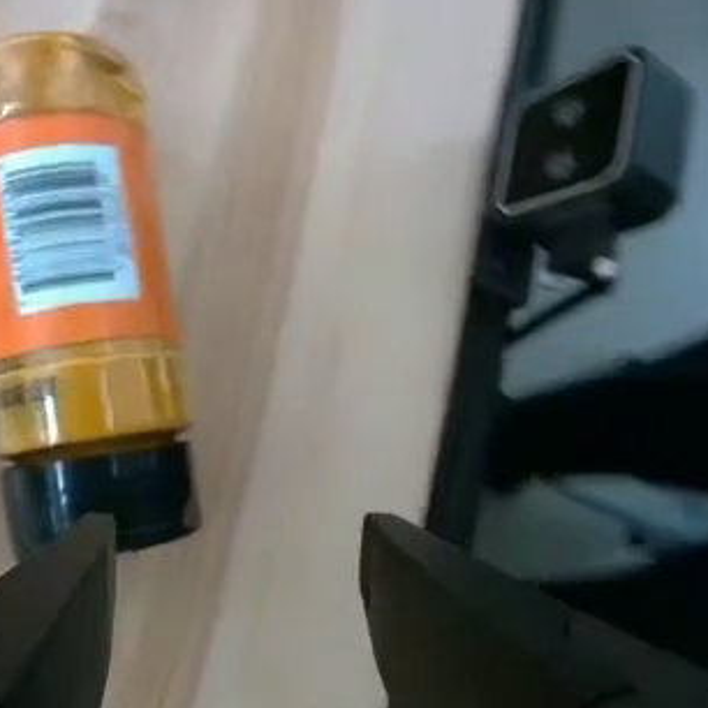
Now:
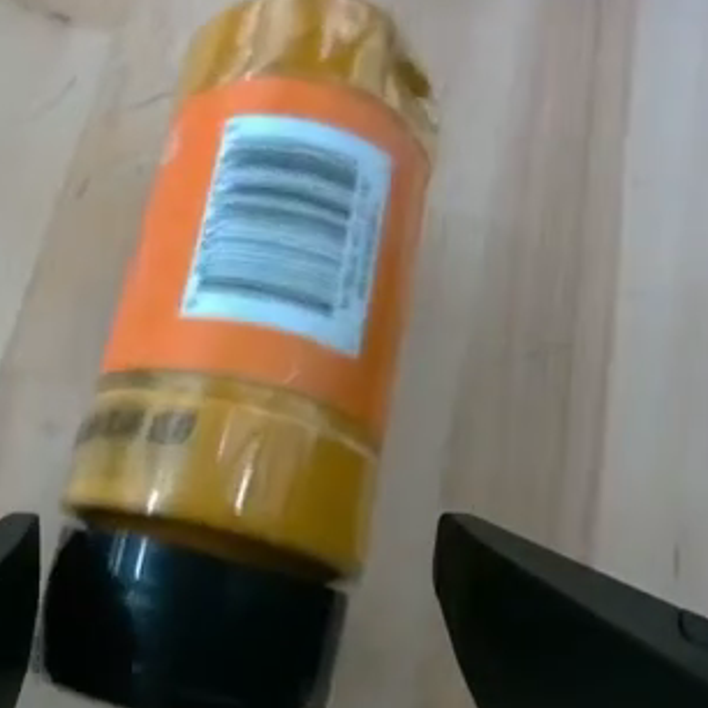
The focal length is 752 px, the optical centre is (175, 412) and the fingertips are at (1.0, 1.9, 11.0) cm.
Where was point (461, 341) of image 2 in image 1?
[195, 195]
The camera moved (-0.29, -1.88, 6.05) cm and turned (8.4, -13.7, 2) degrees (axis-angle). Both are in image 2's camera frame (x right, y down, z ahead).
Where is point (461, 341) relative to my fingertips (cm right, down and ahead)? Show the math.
In image 1: (195, 195)
Lens distortion: small
Corrected for the turn = (195, 195) rotated by (-8.4, 13.7, -2) degrees = (371, 302)
Parallax in x = 371 - 461 = -90 px
Pixels from centre = 371 - 175 = 196 px
Depth = (focal length * move right - pixels from centre * move ahead) / parallax = (752 * (-0.29) - 196 * 6.05) / (-90) = (-218.08 - 1185.8) / (-90) = -1403.88 / (-90) = 15.6 cm
Right of the camera = (x - centre x) * depth / focal length = (461 - 175) * 15.6 / 752 = 5.9 cm
Down from the camera = (y - centre y) * depth / focal length = (341 - 412) * 15.6 / 752 = -1.5 cm
Offset = (right, down, depth) - fingertips = (5.9, -1.5, 15.6) - (1.0, 1.9, 11.0) = (4.9, -3.4, 4.6) cm
Would the fingertips close on that exact spot? no
